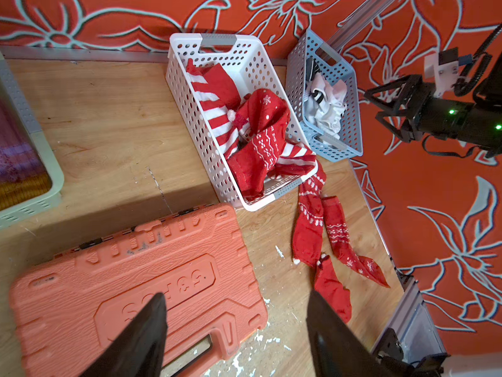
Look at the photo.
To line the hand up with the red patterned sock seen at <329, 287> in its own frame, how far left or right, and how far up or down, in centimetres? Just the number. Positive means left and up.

(-20, -31)

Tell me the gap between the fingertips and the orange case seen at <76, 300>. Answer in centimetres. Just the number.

22

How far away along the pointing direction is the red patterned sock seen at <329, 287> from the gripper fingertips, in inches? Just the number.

10

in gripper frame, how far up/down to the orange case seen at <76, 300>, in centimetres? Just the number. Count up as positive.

-11

